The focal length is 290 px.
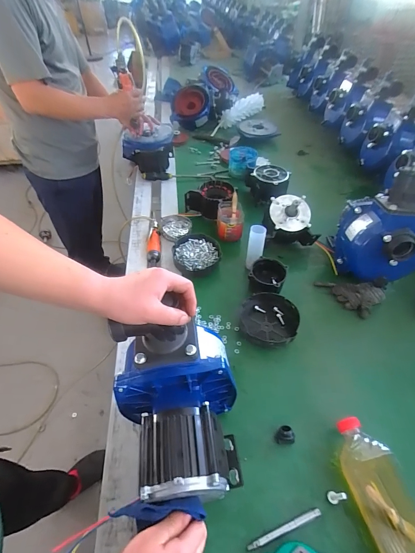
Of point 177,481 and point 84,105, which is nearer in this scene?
point 177,481

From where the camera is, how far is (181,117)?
4.784ft

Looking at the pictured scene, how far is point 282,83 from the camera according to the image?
1.756m

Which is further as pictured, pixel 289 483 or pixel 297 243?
pixel 297 243

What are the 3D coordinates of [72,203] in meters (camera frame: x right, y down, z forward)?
(-0.533, -0.288, 1.141)

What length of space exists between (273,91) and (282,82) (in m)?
0.093

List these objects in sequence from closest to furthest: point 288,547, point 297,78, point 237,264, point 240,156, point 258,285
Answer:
point 288,547
point 258,285
point 237,264
point 240,156
point 297,78

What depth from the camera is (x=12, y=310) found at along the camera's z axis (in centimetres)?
159.4

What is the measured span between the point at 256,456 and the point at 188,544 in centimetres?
22.0

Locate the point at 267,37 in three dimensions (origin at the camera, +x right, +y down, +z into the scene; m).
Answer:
(0.382, -1.520, 1.830)

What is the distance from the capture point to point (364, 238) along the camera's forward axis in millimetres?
723

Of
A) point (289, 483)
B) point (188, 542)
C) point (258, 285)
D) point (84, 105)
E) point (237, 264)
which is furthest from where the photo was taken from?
point (84, 105)

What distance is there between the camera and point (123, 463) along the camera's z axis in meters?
0.542

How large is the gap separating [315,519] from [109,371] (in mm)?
1106

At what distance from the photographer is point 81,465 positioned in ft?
3.685

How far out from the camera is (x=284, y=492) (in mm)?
513

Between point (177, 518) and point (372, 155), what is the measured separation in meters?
1.248

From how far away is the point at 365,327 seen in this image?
2.435ft

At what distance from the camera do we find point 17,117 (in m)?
0.970

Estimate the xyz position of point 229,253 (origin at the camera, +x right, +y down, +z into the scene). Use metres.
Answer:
(0.068, -0.071, 0.904)

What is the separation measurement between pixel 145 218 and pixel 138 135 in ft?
1.181

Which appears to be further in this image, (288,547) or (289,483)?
(289,483)

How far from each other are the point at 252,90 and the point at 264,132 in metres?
0.686
